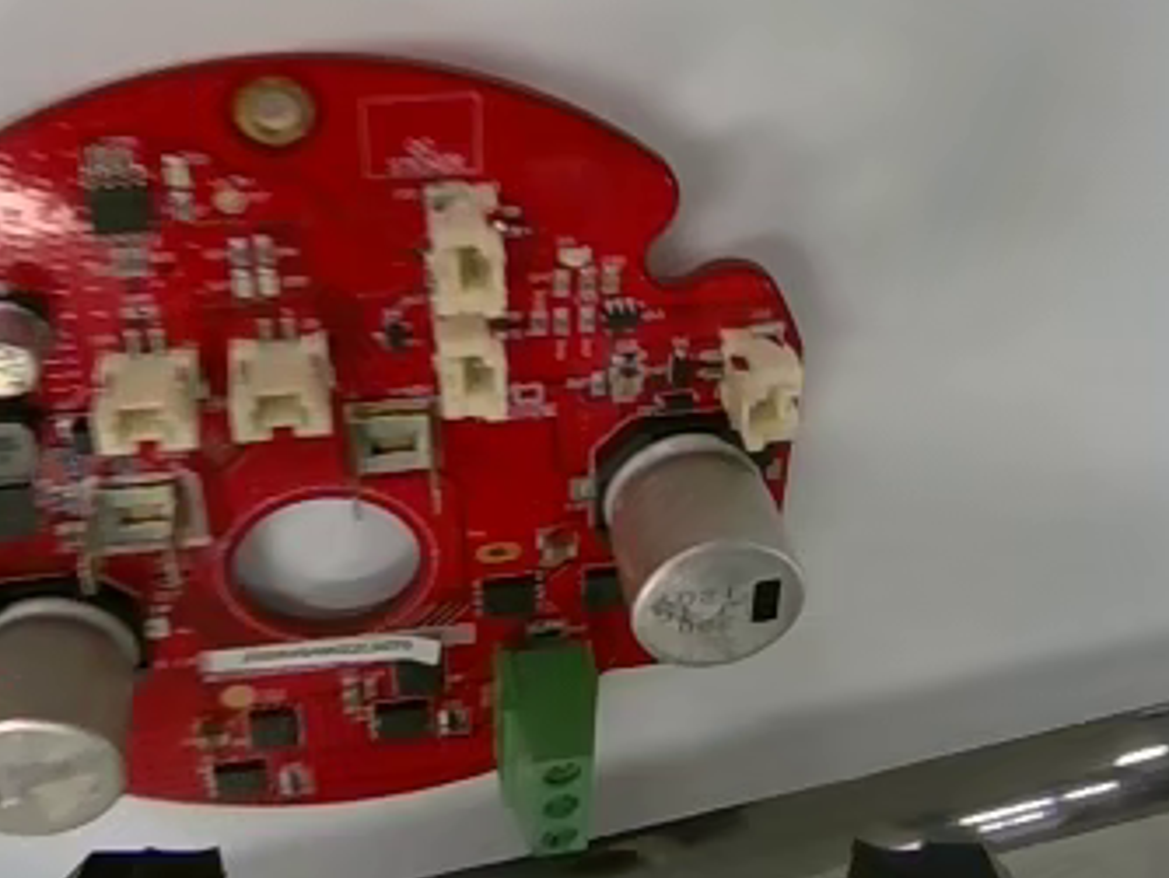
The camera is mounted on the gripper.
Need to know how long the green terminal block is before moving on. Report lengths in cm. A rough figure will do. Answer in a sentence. It's about 2 cm long.
